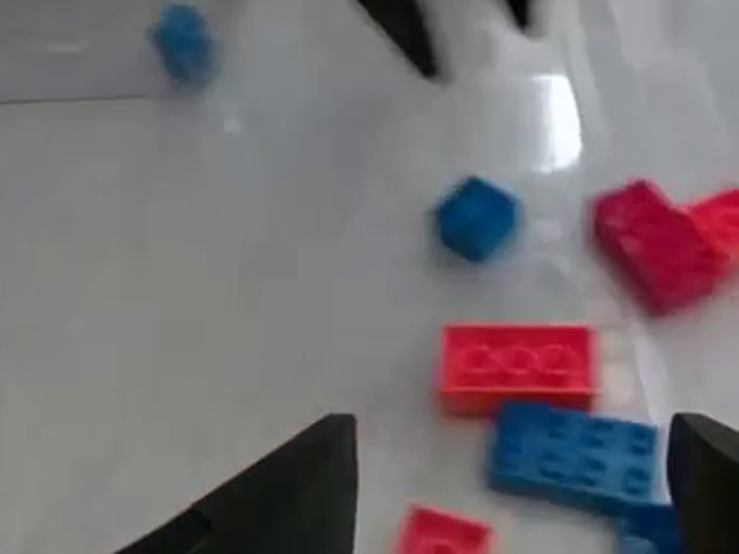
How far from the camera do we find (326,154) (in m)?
0.433

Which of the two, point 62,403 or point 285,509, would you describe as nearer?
point 285,509

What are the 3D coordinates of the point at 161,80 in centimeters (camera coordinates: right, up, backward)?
(-13.4, 12.8, -50.8)

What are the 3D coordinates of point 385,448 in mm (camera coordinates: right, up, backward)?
(7, -73, -309)

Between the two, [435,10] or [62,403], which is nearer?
[62,403]

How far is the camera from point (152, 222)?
1.389 ft

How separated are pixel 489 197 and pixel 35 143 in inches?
11.90

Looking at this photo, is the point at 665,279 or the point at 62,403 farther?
the point at 62,403

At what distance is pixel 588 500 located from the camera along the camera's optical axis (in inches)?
10.37

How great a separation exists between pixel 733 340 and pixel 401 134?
0.217 m

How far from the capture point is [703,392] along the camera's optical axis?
0.297 meters

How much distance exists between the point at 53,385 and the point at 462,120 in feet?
0.845

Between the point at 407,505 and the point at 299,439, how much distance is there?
0.681 ft

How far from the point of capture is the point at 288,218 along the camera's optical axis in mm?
406

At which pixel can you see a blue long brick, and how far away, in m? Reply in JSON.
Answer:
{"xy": [577, 455], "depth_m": 0.268}

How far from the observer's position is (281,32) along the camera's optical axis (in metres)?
0.520

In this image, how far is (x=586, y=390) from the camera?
11.00 inches

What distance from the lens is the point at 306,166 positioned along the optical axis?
0.430m
